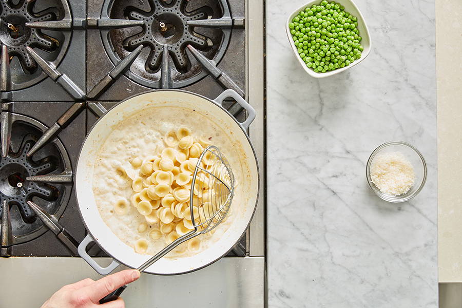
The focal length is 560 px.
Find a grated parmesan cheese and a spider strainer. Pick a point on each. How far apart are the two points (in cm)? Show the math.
Grated parmesan cheese: pixel (392, 173), depth ≈ 92.3 cm
Spider strainer: pixel (201, 204), depth ≈ 88.6 cm
Difference in the image plane ≈ 31.5 cm
Depth difference = 92.3 − 88.6 = 3.7 cm
Total distance = √(difference in the image plane² + depth difference²) = √(31.5² + 3.7²) = 31.7 cm
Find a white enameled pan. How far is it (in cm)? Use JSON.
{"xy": [87, 180], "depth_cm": 91.3}
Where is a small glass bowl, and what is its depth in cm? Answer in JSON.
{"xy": [413, 160], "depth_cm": 92.8}
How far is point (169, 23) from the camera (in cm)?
95.7
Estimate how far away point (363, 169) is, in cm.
94.0
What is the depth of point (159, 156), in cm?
90.5
